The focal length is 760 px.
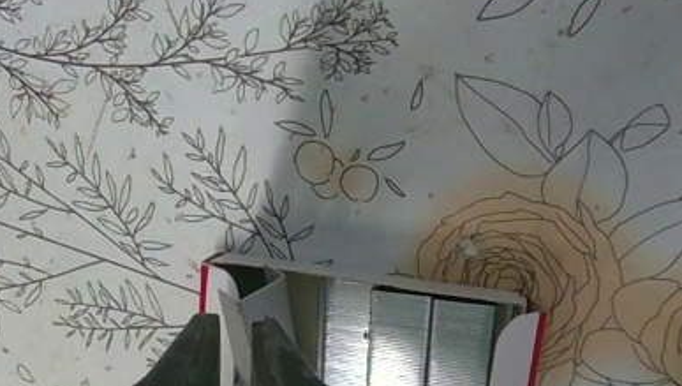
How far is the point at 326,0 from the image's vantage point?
0.515ft

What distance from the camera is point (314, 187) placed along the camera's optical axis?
0.167m

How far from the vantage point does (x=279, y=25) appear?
0.160 metres

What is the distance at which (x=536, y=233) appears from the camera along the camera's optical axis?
16.0 centimetres

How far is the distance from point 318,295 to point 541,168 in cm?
5.1

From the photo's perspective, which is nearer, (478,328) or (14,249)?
(478,328)

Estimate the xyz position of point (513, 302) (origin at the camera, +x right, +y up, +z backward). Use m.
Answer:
(0.033, -0.022, -0.154)

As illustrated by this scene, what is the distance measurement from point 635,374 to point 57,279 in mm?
135

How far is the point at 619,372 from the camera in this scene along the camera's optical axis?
0.536ft

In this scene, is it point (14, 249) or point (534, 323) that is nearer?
point (534, 323)

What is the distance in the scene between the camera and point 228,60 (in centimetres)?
16.4

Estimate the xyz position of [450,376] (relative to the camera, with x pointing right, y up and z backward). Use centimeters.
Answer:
(2.2, -3.7, -15.7)

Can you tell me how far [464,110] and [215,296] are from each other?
6.6 cm

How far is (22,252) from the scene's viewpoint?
18.6 centimetres

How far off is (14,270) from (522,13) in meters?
0.134

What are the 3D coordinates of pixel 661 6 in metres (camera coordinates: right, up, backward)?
(0.056, 0.033, -0.146)

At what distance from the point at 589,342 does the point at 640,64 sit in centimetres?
5.6

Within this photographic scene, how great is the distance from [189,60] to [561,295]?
92 mm

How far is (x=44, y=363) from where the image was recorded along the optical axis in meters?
0.192

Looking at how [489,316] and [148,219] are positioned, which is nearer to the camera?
[489,316]

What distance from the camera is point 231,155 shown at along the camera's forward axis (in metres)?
0.169
